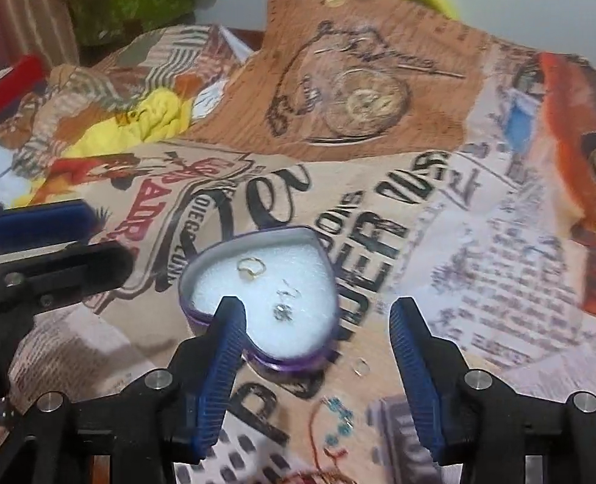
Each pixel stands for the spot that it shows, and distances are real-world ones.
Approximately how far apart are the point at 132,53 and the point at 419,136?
95.7cm

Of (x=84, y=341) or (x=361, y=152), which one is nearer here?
(x=84, y=341)

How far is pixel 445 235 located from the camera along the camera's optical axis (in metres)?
0.282

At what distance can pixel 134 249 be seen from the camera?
29.4cm

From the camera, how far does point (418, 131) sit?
1.484 feet

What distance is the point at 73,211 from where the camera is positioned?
0.141 metres

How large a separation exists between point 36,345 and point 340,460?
0.220 metres

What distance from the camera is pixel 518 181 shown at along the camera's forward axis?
1.155 ft

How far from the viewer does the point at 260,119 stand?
0.553m

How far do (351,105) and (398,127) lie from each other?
0.298ft

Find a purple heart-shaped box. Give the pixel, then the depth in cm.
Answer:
[216,264], 25.0 cm

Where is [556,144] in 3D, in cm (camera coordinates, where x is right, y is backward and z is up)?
(39.1, -46.1, 14.2)

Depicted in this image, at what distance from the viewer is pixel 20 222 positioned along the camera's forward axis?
0.403 feet

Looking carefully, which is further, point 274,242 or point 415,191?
point 415,191

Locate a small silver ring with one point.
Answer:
(360, 366)

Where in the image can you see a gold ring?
(251, 267)

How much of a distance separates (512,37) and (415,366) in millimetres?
1407

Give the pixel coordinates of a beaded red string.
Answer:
[344, 428]

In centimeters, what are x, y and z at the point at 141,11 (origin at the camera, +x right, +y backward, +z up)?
(-65.8, -124.0, 92.8)

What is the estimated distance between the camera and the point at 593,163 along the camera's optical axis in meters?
0.443

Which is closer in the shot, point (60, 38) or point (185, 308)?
point (185, 308)
